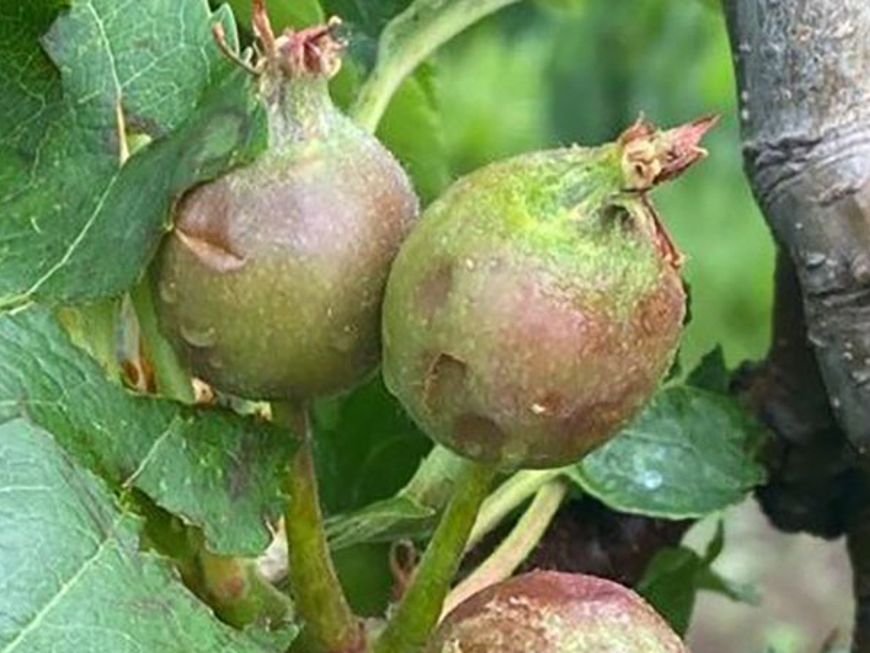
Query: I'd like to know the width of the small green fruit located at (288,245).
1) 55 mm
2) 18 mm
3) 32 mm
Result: 2) 18 mm
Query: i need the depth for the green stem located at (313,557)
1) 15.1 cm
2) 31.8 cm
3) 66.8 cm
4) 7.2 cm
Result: 2) 31.8 cm
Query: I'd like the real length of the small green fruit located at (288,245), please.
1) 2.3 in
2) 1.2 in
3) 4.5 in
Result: 2) 1.2 in
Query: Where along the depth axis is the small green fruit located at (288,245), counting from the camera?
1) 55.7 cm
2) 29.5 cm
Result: 2) 29.5 cm
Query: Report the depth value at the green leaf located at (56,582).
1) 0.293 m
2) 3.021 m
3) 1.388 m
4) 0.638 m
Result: 1) 0.293 m
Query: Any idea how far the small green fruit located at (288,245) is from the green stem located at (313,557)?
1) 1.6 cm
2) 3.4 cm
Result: 2) 3.4 cm
